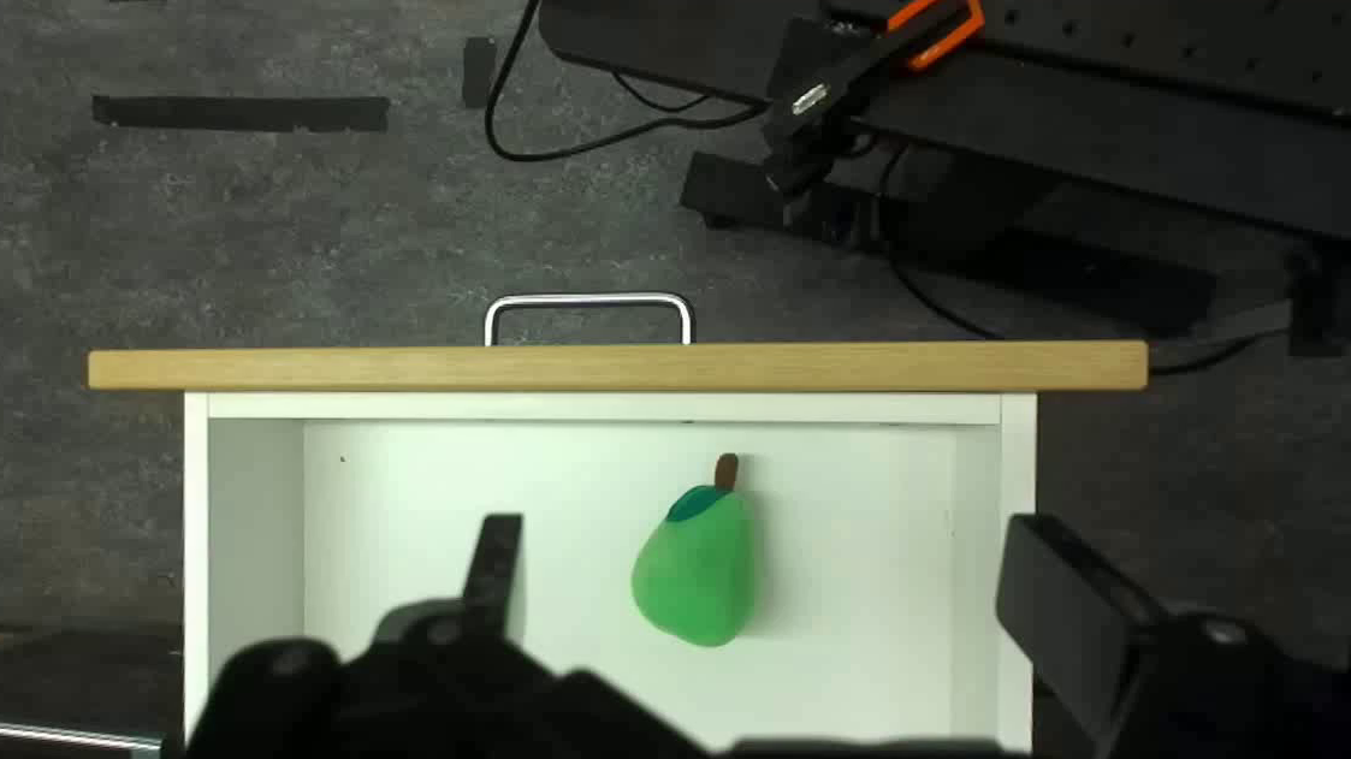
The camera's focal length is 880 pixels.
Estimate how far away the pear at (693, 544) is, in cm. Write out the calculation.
Actual size ≈ 7.4 cm
Edge pixels: (693, 487), (693, 644)
Size in the image = 644 − 487 = 157 px
Depth = focal length × actual size / size in the image = 880 × 7.4 / 157 = 41.5 cm
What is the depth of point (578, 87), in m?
1.21
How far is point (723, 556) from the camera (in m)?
0.40
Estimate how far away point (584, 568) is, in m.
0.50
